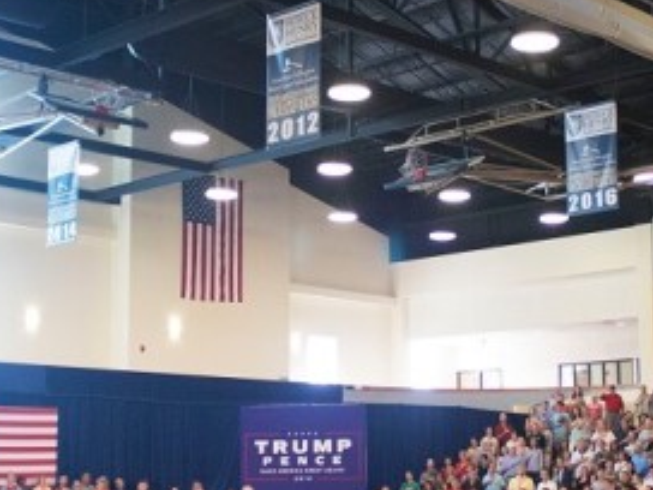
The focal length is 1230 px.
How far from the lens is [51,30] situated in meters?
20.1

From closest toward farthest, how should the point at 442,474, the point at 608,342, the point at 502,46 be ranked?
the point at 502,46, the point at 442,474, the point at 608,342

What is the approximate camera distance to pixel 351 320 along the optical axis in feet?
105

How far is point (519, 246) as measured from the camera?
30.3 meters

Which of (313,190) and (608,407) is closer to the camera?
(608,407)

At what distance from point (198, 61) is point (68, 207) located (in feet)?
10.6

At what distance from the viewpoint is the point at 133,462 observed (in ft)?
82.8

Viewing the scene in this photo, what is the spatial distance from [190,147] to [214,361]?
4.69 m

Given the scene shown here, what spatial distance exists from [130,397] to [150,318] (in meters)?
1.95

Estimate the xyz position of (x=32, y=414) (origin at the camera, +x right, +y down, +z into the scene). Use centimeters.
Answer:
(-571, 329, 2387)

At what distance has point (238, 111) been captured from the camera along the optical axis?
26.0 metres

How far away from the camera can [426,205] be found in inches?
1263

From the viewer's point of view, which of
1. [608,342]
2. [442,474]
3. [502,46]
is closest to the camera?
[502,46]

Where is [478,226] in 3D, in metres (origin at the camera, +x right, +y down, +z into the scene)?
(3.89, -0.44, 31.50)

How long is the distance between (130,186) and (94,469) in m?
5.79

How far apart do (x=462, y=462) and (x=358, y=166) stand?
27.6ft

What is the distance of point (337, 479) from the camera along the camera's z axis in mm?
18530

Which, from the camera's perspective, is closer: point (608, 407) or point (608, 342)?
point (608, 407)

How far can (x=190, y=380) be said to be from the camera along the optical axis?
26259mm

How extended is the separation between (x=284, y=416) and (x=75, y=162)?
18.3 feet

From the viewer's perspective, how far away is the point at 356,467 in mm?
18491

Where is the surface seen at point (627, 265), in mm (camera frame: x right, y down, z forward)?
(6905, 476, 28185)
